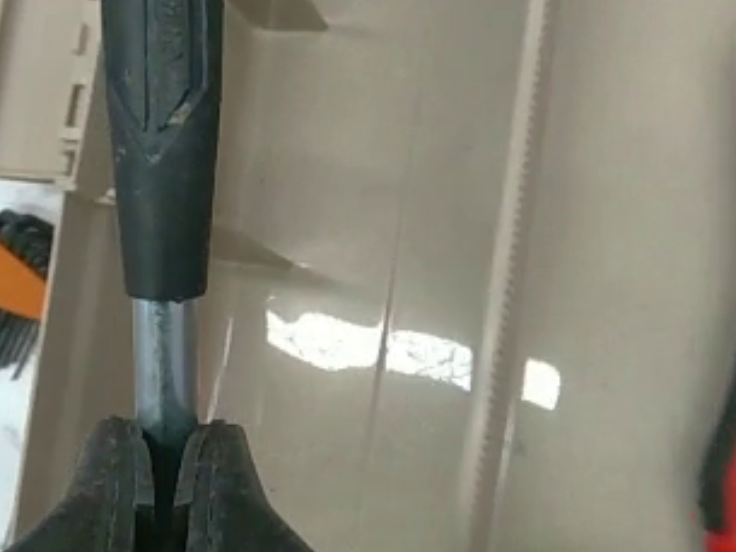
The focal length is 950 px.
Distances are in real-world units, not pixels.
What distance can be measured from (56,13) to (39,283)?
0.128 metres

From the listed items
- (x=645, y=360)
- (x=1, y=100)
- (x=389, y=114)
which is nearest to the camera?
(x=645, y=360)

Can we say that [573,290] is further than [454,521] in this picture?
No

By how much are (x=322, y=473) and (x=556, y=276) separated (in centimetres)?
17.1

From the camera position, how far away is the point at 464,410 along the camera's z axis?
0.363 metres

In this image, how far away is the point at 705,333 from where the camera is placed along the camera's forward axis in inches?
8.87

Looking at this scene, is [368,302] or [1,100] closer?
[1,100]

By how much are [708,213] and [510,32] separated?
0.586 ft

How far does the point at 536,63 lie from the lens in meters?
0.210

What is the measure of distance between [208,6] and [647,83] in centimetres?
14.0

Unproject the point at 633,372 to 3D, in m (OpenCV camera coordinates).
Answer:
(0.060, 0.022, 0.228)

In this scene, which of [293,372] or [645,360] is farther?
[293,372]

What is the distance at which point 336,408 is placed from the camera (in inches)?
14.65

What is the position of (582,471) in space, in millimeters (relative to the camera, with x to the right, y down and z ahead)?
(49, 45, 227)

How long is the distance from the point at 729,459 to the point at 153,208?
140mm

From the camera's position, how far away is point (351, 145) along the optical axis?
0.392 metres

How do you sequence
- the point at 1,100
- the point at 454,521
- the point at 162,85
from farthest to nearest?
the point at 454,521, the point at 1,100, the point at 162,85

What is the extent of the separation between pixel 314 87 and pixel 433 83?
49 millimetres

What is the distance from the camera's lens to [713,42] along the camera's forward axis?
235mm

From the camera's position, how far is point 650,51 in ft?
0.778

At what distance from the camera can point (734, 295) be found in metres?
0.225

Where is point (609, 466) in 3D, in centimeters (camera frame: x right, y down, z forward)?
(5.4, 4.4, 22.6)

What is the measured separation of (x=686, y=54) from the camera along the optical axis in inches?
9.29
